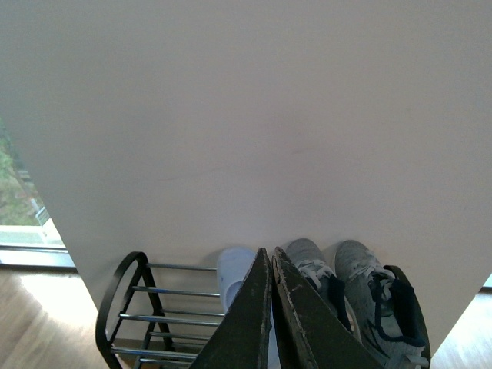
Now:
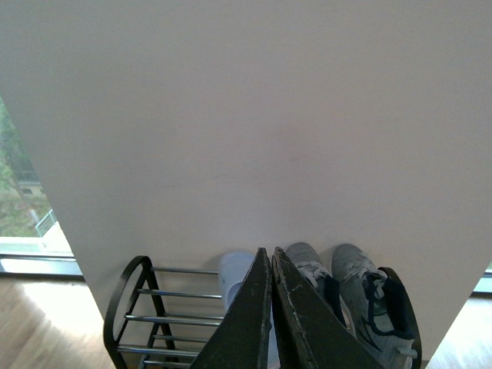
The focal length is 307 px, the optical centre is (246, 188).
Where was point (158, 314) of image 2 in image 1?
[155, 312]
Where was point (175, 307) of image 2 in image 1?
[172, 302]
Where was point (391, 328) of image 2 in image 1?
[399, 332]
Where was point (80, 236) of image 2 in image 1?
[72, 230]
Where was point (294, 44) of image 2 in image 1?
[300, 26]
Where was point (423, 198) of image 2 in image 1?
[434, 194]
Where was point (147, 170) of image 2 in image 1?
[141, 162]
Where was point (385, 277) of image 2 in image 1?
[393, 278]
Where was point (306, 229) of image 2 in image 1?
[309, 225]
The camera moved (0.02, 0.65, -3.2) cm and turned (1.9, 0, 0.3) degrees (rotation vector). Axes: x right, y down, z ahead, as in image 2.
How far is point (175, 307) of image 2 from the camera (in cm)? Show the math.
Same point in image 1: (172, 302)
Lens distortion: small
Without the rotation = (172, 302) rotated by (-1.9, 0, -0.3) degrees = (172, 314)
Shift in y = 314 - 307 = 7 px, too small to triangulate
Depth ≈ 76.4 cm
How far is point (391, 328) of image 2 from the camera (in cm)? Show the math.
Same point in image 1: (399, 332)
Lens distortion: small
Without the rotation = (399, 332) rotated by (-1.9, 0, -0.3) degrees = (402, 344)
Shift in y = 344 - 328 = 16 px
Pixels from centre = 344 - 188 = 156 px
Depth = (focal length · move down - pixels from centre · move ahead) / shift = (307 · 0.65 - 156 · (-3.2)) / 16 = (199.55 - (-499.2)) / 16 = 698.75 / 16 = 43.7 cm
